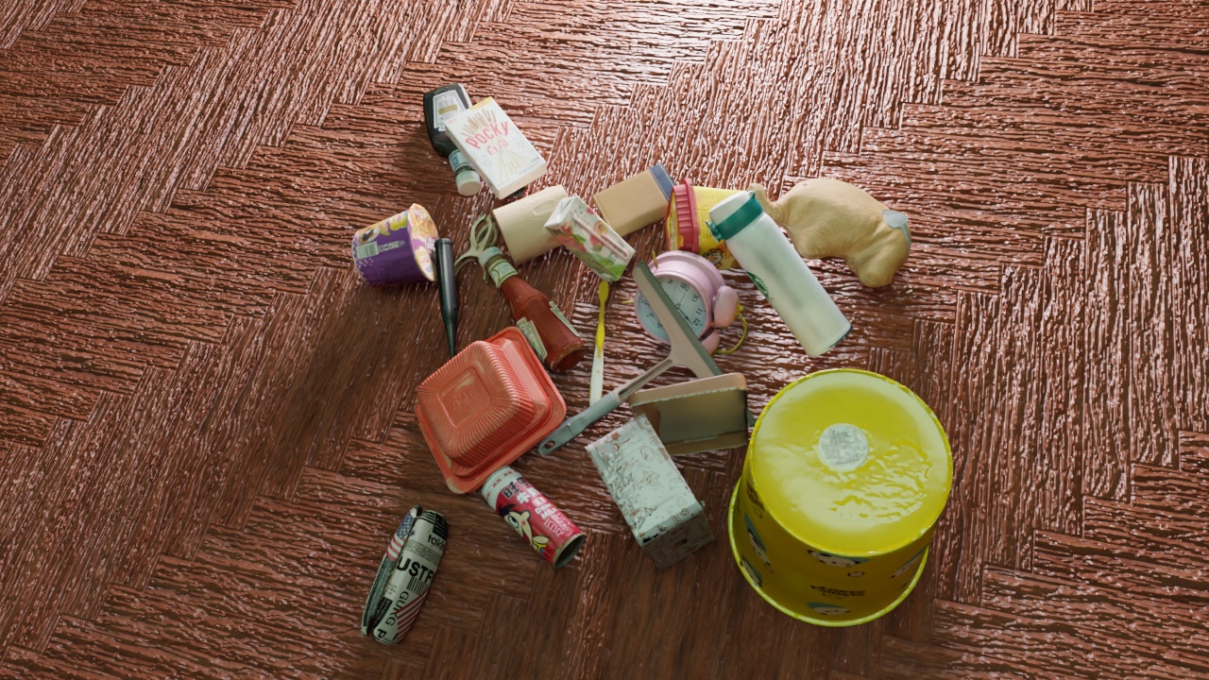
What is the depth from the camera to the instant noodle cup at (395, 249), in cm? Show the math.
Edges: (352, 237), (439, 237)
Real span across the line of sight: about 12.3 cm
Span in pixels = 439 - 352 = 87 px
Focal length: about 870 px
Distance from the camera = focal length * real span / span in pixels = 870 * 12.3 / 87 = 123.0 cm
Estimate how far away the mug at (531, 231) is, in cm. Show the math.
Edges: (496, 223), (567, 194)
Real span across the line of sight: about 10.9 cm
Span in pixels = sqrt((567 - 496)^2 + (223 - 194)^2) = 77 px
Distance from the camera = focal length * real span / span in pixels = 870 * 10.9 / 77 = 123.2 cm
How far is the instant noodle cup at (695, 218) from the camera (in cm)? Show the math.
Edges: (719, 188), (720, 270)
Real span across the line of sight: about 10.9 cm
Span in pixels = sqrt((720 - 719)^2 + (270 - 188)^2) = 82 px
Distance from the camera = focal length * real span / span in pixels = 870 * 10.9 / 82 = 115.6 cm
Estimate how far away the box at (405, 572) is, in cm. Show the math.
Edges: (434, 510), (377, 641)
Real span across the line of sight: about 17.1 cm
Span in pixels = sqrt((434 - 377)^2 + (641 - 510)^2) = 143 px
Distance from the camera = focal length * real span / span in pixels = 870 * 17.1 / 143 = 104.0 cm
